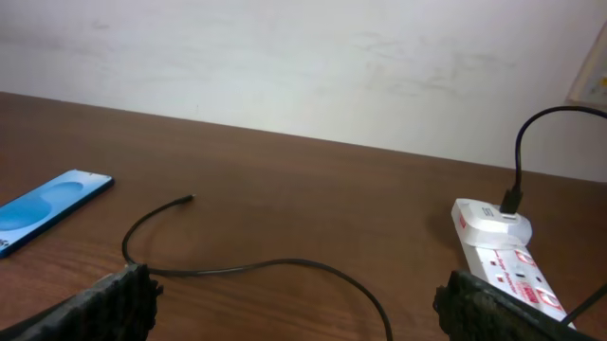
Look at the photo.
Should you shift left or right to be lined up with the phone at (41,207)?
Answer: Left.
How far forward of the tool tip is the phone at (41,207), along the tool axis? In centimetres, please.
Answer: 23.8 centimetres.
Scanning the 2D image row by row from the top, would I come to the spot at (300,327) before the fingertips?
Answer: No.
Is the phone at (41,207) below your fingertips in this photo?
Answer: No.
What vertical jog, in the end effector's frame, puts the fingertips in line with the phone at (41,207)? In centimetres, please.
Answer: Down 12.2 centimetres.
